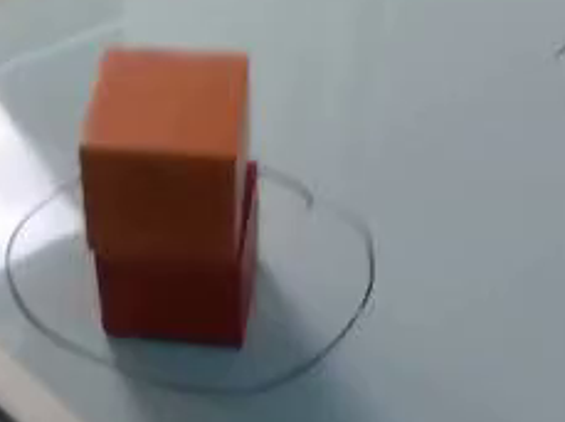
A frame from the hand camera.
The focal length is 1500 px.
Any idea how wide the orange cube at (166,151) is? 51 millimeters
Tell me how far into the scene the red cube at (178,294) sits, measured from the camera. 504 millimeters
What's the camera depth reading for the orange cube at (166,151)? 454 millimeters
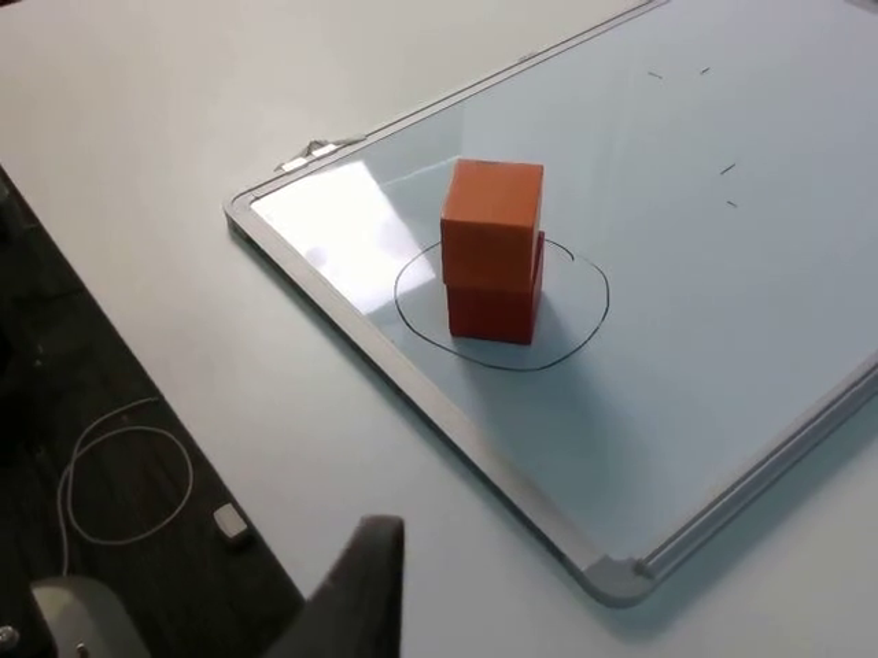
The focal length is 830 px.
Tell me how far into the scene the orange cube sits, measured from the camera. 428 millimeters
